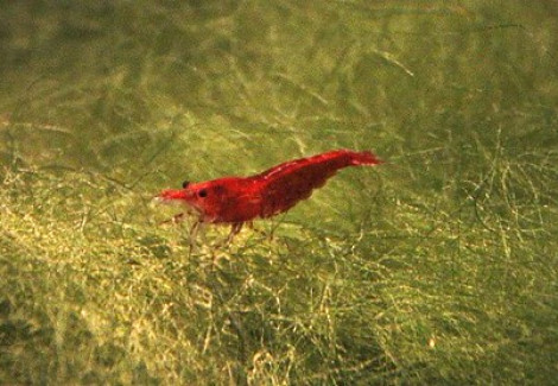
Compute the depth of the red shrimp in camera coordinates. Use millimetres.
165 millimeters.

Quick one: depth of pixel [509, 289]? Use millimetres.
159 millimeters.

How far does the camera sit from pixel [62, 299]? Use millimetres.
148 millimeters.

